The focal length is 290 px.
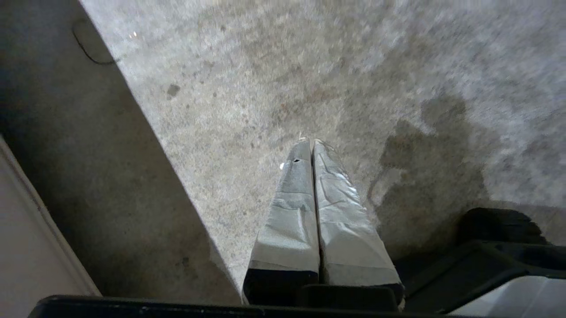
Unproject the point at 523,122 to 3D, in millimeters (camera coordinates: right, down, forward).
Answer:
(416, -74, 491)

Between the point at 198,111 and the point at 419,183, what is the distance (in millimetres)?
419

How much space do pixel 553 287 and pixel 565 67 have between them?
15.78 inches

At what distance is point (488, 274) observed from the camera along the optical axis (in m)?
0.296

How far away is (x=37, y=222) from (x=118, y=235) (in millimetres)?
184

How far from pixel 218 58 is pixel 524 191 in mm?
595

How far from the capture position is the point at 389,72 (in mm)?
486

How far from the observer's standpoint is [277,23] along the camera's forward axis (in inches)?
18.92

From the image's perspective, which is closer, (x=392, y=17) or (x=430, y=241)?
(x=392, y=17)

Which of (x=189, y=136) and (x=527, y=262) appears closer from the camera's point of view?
(x=527, y=262)

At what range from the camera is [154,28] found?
49.1 cm

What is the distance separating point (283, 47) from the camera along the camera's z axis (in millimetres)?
487

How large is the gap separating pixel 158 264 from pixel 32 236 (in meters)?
0.237

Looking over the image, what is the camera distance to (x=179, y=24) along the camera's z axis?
1.601ft

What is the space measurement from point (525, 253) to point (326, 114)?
0.329 m

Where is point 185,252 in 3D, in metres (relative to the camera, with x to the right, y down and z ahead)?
(-0.192, 0.173, 0.560)

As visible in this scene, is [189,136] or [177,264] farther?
[177,264]

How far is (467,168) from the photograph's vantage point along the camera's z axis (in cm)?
50.9

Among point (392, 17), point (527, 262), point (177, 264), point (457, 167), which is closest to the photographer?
point (527, 262)

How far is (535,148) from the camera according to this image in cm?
49.8

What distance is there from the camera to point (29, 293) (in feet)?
1.119

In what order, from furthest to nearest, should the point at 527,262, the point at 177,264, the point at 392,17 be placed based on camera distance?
the point at 177,264, the point at 392,17, the point at 527,262

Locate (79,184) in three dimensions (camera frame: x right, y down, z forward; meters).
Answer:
(-0.389, 0.038, 0.545)
